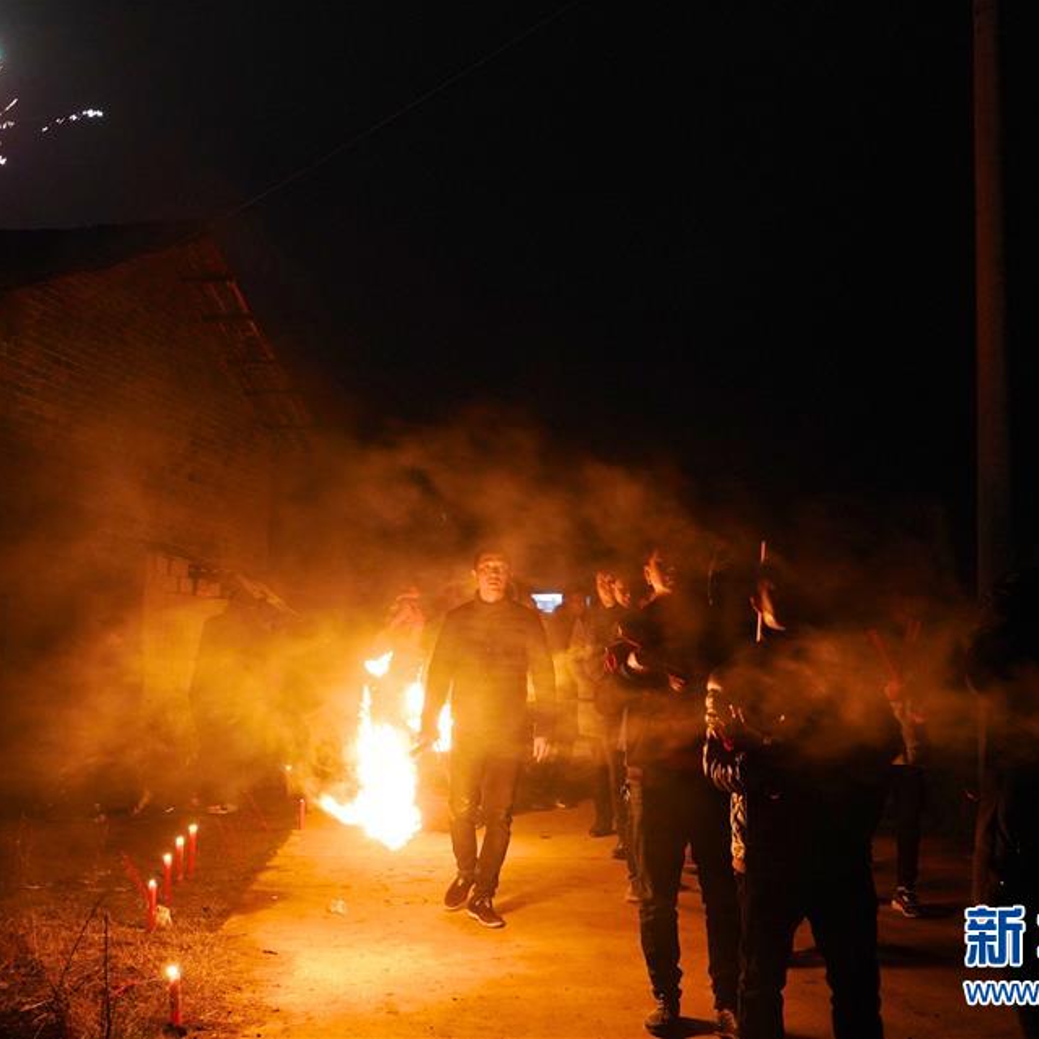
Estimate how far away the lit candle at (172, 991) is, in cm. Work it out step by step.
Endpoints: (173, 963), (174, 1028)
Real size ≈ 29.2 cm
Size in the image = √((174 - 173)² + (1028 - 963)²) = 65 px
Focal length ≈ 1010 px
Distance from the camera = focal length × real size / size in the image = 1010 × 29.2 / 65 = 453.7 cm
